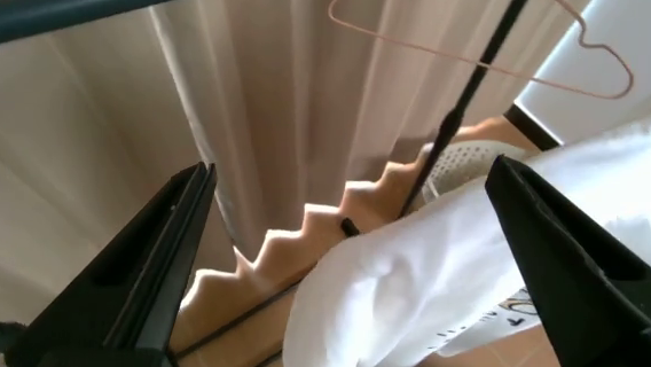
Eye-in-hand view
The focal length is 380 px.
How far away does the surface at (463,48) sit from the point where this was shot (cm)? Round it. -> Measured from the camera, the surface at (463,48) is 106 centimetres away.
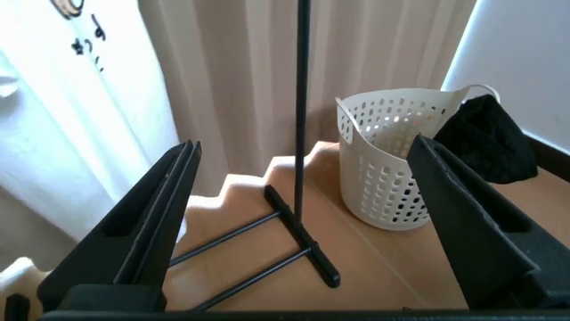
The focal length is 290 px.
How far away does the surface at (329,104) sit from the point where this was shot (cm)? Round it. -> Measured from the camera, the surface at (329,104) is 109 centimetres away.
